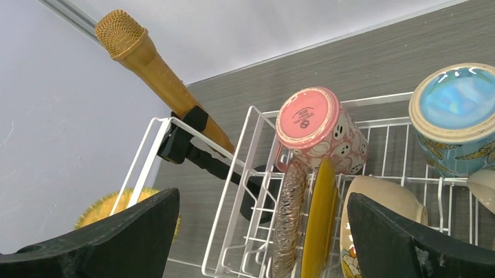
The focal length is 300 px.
> Which sideways nudge to the blue mug at <468, 111> is the risky one with the pink mug at <319, 133> nearby, right or left from the camera's view?
left
> Suppose the picture is reflected across a vertical line. Would the pink mug at <319, 133> then sit to the left or right of the blue mug at <468, 111>?
right
